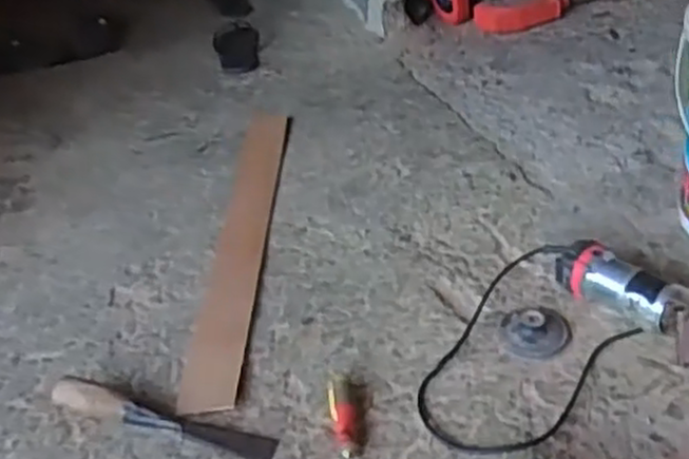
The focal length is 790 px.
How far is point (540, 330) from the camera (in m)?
1.046
